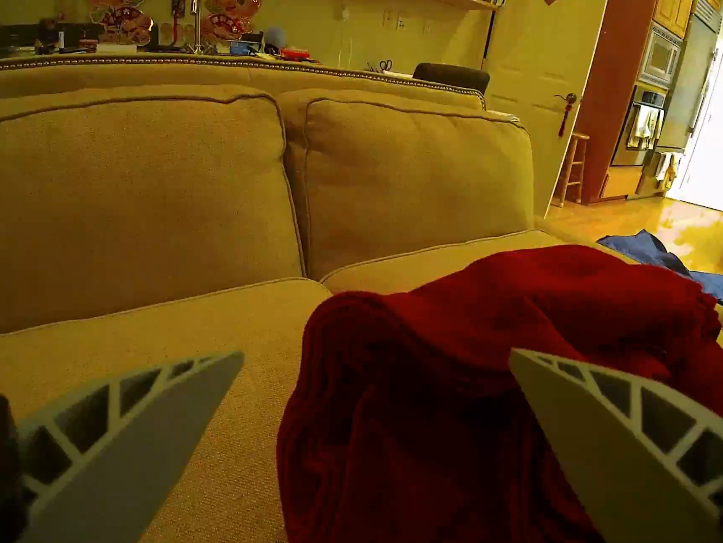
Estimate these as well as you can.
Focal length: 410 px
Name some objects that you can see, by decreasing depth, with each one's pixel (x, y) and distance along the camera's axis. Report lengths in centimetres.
- built-in oven: [643, 125], 340.6 cm
- microwave: [660, 61], 320.8 cm
- black chair: [453, 75], 168.0 cm

